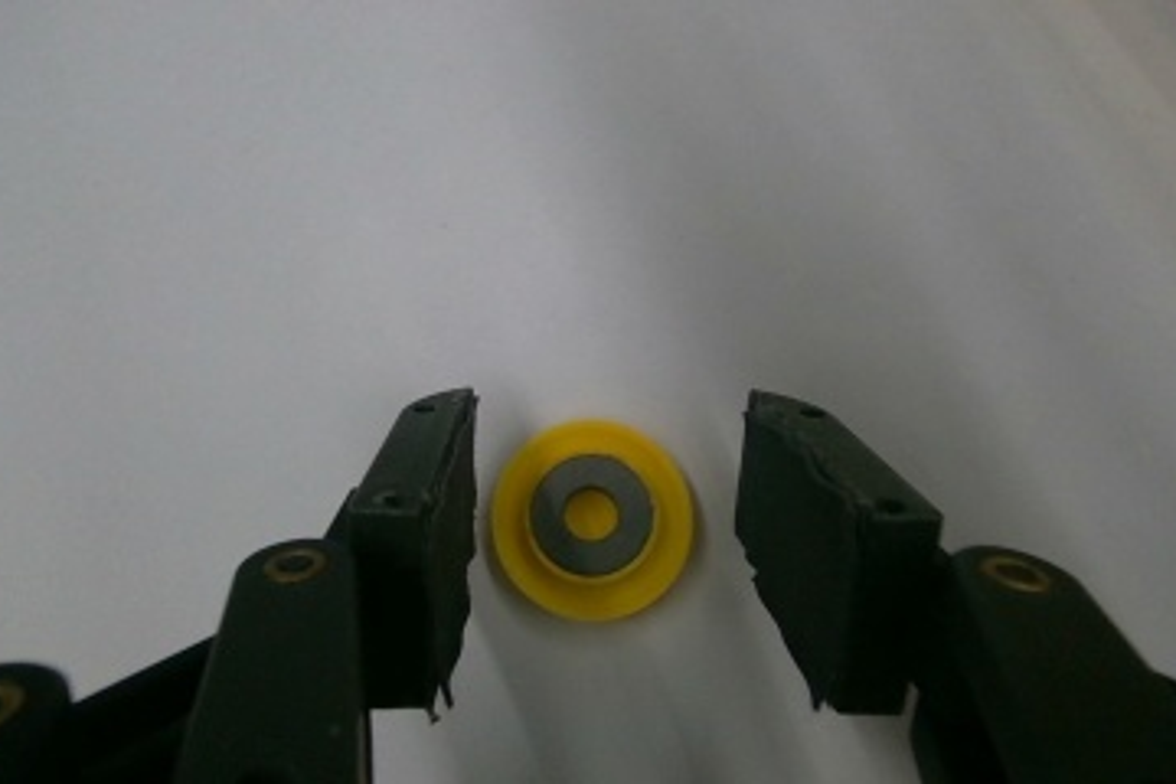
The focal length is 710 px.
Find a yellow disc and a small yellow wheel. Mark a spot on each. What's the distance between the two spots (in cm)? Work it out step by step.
Yellow disc: pixel (609, 596), depth ≈ 10.4 cm
Small yellow wheel: pixel (589, 504), depth ≈ 11.0 cm
Gap across the image ≈ 1.3 cm
Depth gap = 11.0 − 10.4 = 0.6 cm
Total distance = √(gap across the image² + depth gap²) = √(1.3² + 0.6²) = 1.4 cm
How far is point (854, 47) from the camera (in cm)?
13.9
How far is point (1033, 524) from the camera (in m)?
0.109
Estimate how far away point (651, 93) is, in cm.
13.7
